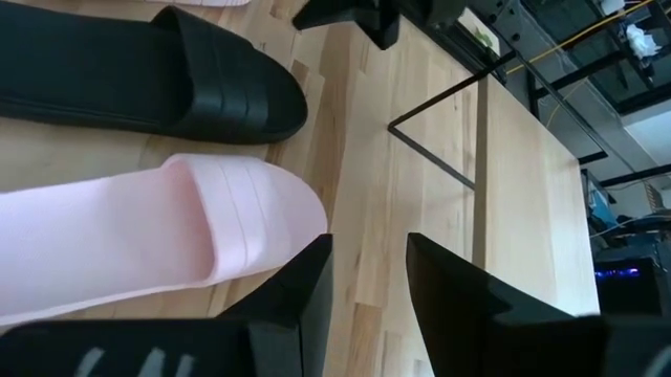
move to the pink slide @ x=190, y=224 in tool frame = left: 0.120 metres, down: 0.053 metres, forward: 0.121 metres
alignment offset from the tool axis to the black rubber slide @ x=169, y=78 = left: 0.149 metres, up: 0.044 metres
